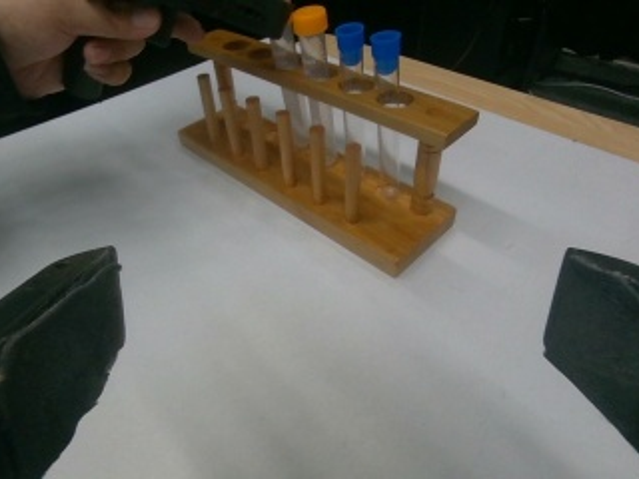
Of the spot at 194,334 and the spot at 94,142, is the latter farther from the camera? Write 1 for yes and 0 for no.
Answer:
1
Of the spot at 370,166 and the spot at 22,36, is the latter farther from the camera? Write 1 for yes and 0 for no.
Answer:
0
Of the spot at 536,34 and the spot at 460,372, is the latter farther from the camera? Write 1 for yes and 0 for no.
Answer:
0
Depth of the spot at 218,402 from the viewer? Answer in a sentence.
Answer:
The spot at 218,402 sits about 21.6 centimetres away.
